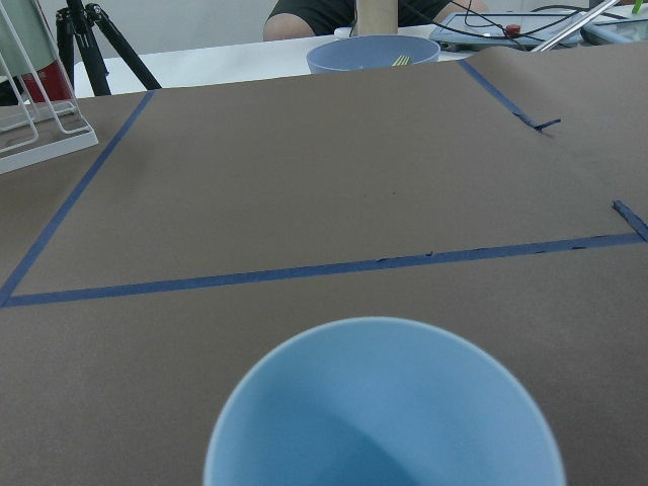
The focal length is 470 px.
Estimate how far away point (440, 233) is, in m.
0.309
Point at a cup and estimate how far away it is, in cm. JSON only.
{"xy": [385, 415], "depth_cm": 15.2}
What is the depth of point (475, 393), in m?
0.140
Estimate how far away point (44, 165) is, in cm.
45.0
